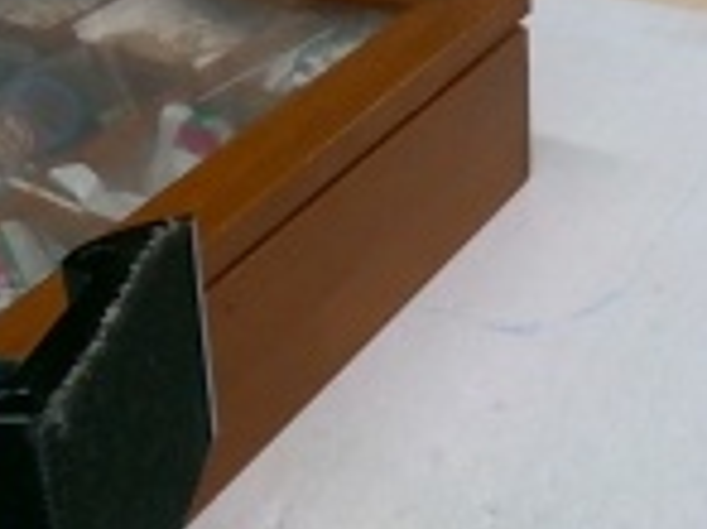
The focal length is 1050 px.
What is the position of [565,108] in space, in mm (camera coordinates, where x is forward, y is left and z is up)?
(364, -74, 54)

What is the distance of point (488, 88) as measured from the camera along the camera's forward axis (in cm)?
29.2

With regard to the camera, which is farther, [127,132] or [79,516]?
[127,132]

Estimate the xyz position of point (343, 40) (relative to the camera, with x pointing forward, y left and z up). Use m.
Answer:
(0.298, 0.002, 0.062)

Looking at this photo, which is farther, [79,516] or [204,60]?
[204,60]

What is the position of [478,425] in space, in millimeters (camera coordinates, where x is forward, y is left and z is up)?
(248, -30, -39)

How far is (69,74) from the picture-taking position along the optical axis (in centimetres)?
30.7

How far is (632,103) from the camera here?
360 mm

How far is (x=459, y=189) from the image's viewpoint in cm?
29.5

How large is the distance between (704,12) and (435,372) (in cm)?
22.5

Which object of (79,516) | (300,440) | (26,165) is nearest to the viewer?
(79,516)

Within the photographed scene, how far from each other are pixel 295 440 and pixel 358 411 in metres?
0.017

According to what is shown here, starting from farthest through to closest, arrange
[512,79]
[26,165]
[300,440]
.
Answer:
[512,79], [26,165], [300,440]

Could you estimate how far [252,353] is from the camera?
0.775 ft

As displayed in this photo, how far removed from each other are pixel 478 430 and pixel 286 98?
0.329ft

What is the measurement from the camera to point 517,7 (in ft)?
0.957

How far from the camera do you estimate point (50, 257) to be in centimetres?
24.5

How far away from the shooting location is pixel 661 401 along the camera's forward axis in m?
0.247

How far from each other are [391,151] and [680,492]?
106 mm

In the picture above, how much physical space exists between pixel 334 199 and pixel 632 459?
0.091 meters

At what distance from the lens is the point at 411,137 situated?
26.6cm

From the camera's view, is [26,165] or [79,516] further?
[26,165]

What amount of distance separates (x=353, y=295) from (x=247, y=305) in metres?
0.041
